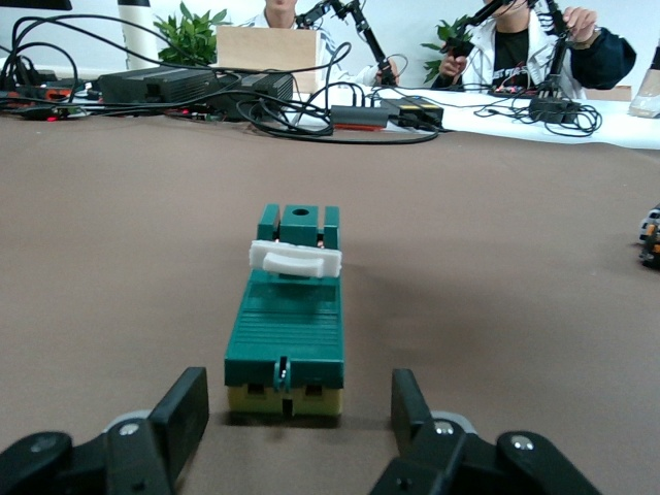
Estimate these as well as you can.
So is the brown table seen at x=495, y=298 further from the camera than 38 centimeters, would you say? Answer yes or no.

no

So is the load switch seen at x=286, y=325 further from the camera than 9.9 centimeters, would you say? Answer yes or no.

yes

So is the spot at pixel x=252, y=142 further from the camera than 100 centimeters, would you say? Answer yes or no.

no

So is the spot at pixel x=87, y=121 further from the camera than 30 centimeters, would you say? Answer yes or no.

yes

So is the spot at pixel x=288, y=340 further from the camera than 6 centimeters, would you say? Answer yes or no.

yes

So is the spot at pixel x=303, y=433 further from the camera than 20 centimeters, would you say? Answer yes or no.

no

